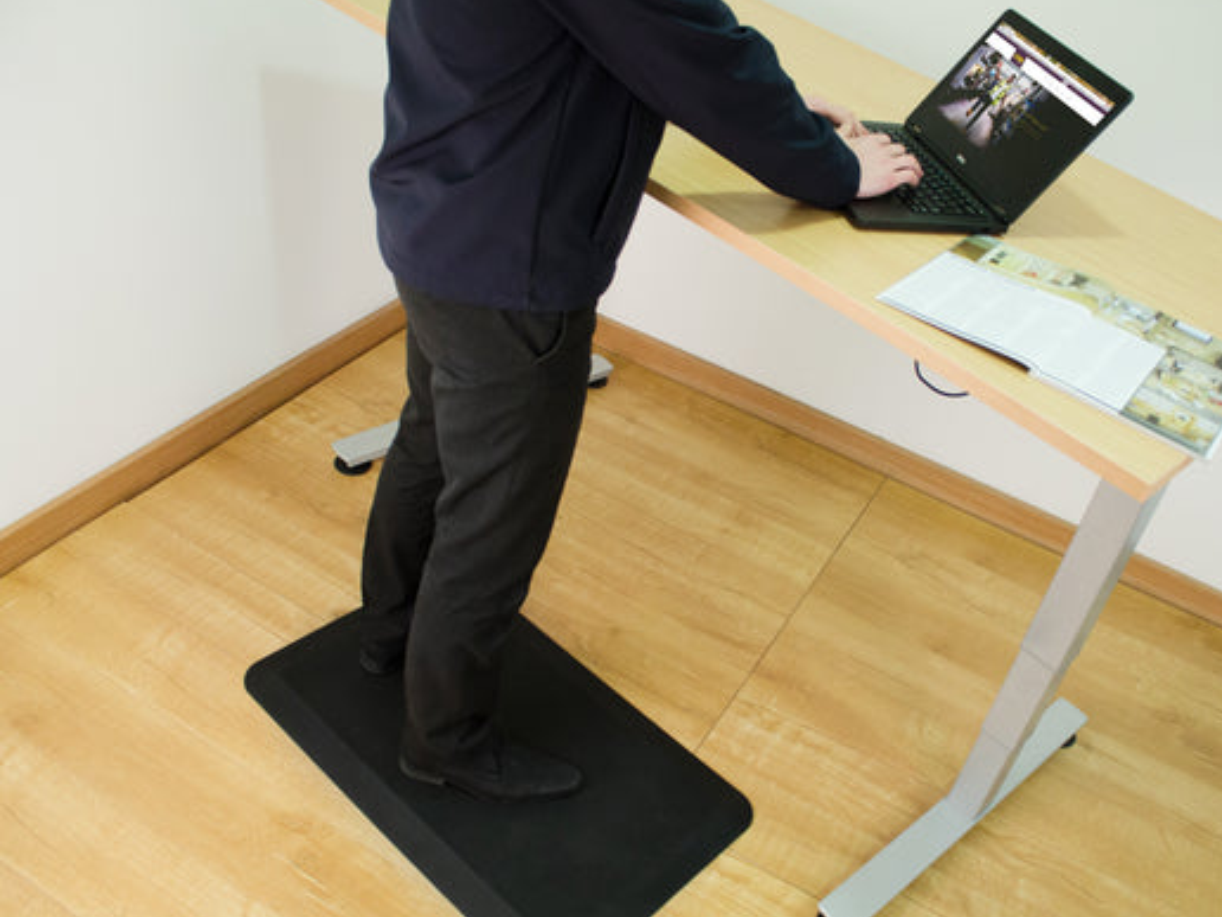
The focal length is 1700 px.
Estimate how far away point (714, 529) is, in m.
3.16
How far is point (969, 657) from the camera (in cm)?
302.2
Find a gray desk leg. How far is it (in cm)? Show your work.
Pixel: (384, 434)
Opposite edges: (337, 458), (609, 366)
Span in the image = √((609 - 337)² + (458 - 366)²) = 287 px
Real span ≈ 52.5 cm
Depth = focal length × real span / span in the image = 1700 × 52.5 / 287 = 311.0 cm
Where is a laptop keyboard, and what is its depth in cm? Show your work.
Pixel: (931, 186)
Opposite edges: (872, 124), (962, 214)
Span in the image = √((962 - 872)² + (214 - 124)²) = 127 px
Real span ≈ 17.5 cm
Depth = focal length × real span / span in the image = 1700 × 17.5 / 127 = 234.3 cm
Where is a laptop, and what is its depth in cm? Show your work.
Pixel: (995, 133)
Opposite edges: (860, 226), (1083, 60)
Span in the image = √((1083 - 860)² + (226 - 60)²) = 278 px
Real span ≈ 38.1 cm
Depth = focal length × real span / span in the image = 1700 × 38.1 / 278 = 233.0 cm
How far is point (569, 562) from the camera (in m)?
3.02
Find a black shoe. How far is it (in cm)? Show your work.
Pixel: (498, 773)
Opposite edges: (401, 764), (581, 778)
Span in the image = √((581 - 401)² + (778 - 764)²) = 181 px
Real span ≈ 26.9 cm
Depth = focal length × real span / span in the image = 1700 × 26.9 / 181 = 252.7 cm
